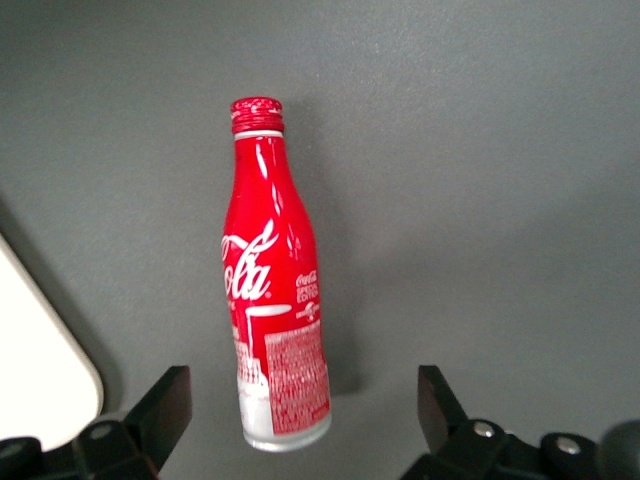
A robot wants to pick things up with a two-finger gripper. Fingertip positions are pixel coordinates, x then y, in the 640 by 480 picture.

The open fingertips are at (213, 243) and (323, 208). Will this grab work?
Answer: Yes

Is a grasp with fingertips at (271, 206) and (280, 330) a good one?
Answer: No

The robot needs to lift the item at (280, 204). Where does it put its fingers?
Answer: [[215, 274], [338, 263]]

